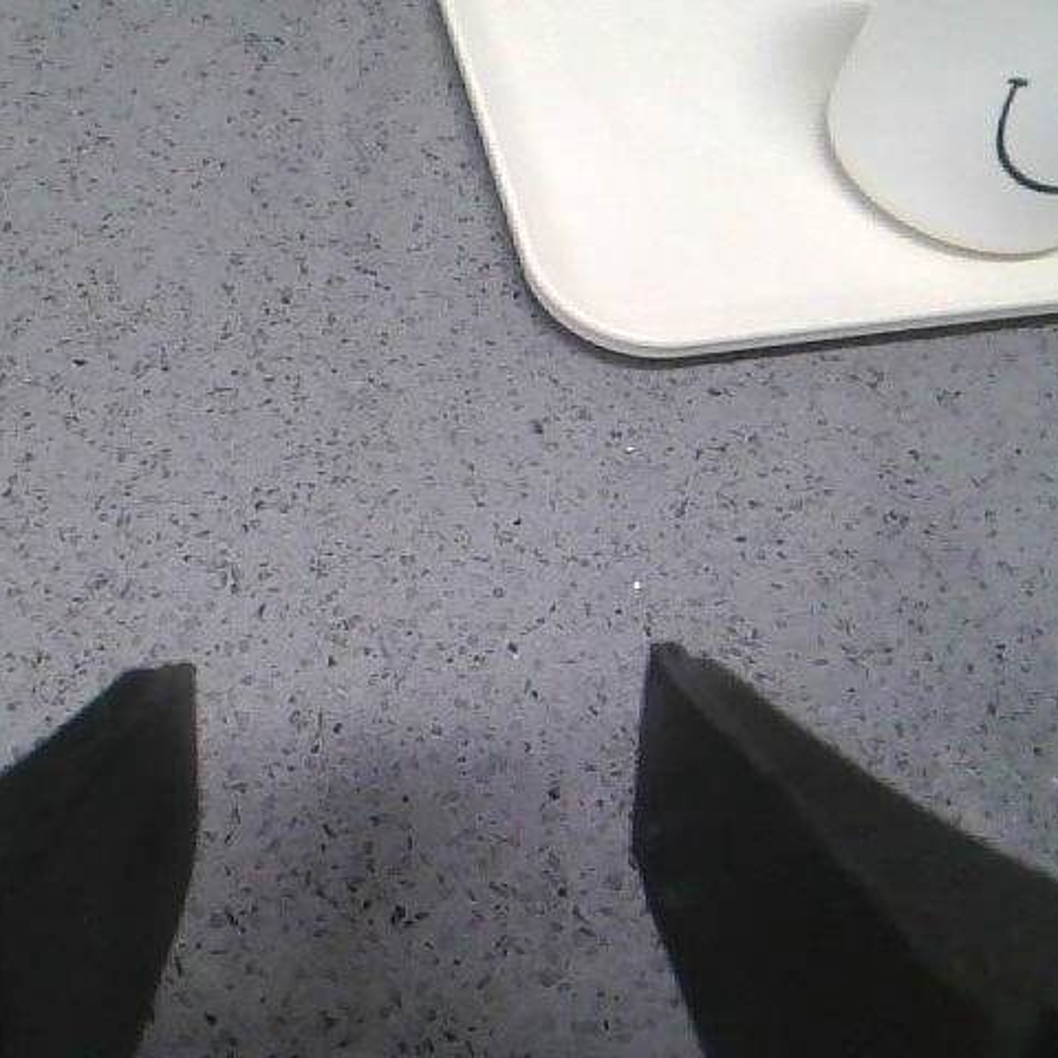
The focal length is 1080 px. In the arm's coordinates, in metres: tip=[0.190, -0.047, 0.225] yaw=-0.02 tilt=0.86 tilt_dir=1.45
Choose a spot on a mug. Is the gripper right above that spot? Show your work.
Mug: at (981, 120)
Spot straight below the gripper: (329, 918)
Error right in the image ≈ 0.154 m
Error up in the image ≈ 0.196 m
Image right, in the arm's axes = (cos(yaw), sin(yaw)) = (cos(-0.02), sin(-0.02)) = (1.000, -0.020)
Image up, in the arm's axes = (-sin(yaw), cos(yaw)) = (0.020, 1.000)
Move = error right * image right + error up * image up = 0.154 * (1.000, -0.020) + 0.196 * (0.020, 1.000) = (0.158, 0.193) m
New position = tip + move = (0.190, -0.047) + (0.158, 0.193) = (0.348, 0.146) m
Distance to move = sqrt(0.158^2 + 0.193^2) = 0.249 m
Lined up (within 0.02 m)? 0.249 >= 0.02, so no
